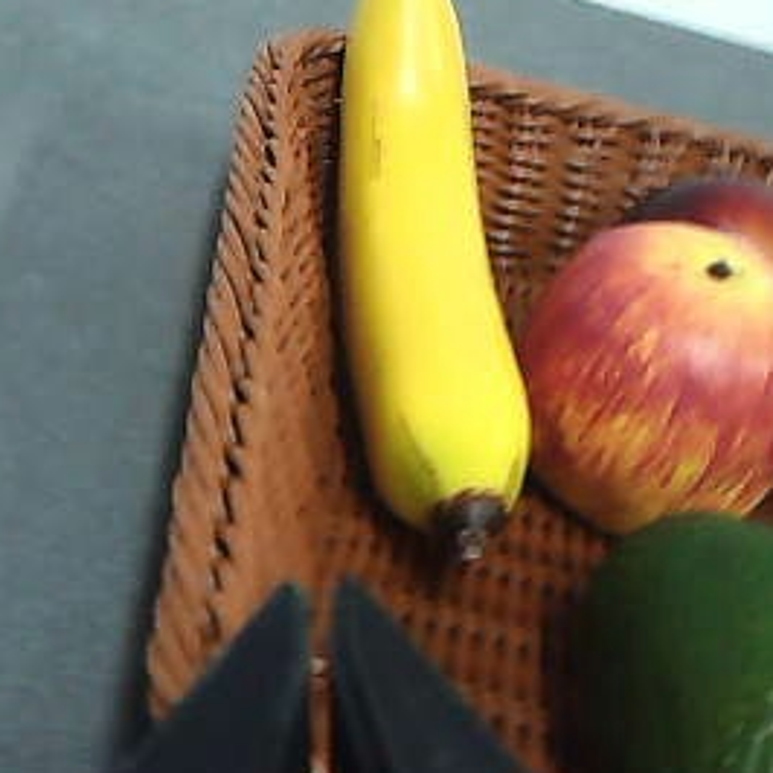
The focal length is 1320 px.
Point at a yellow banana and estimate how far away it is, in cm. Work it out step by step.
Position in the image: (422, 248)
Opposite edges: (337, 225), (477, 200)
Size in pixels = sqrt((477 - 337)^2 + (225 - 200)^2) = 142 px
Physical size: about 3.8 cm
Distance from the camera = focal length * physical size / size in pixels = 1320 * 3.8 / 142 = 35.3 cm
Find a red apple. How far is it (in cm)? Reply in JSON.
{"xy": [675, 367], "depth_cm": 29.3}
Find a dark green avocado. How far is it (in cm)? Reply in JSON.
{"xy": [742, 698], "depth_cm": 22.3}
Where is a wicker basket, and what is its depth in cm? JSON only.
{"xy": [245, 335], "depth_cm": 26.3}
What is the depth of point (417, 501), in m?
0.279
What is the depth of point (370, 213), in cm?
34.3
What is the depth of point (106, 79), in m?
0.482
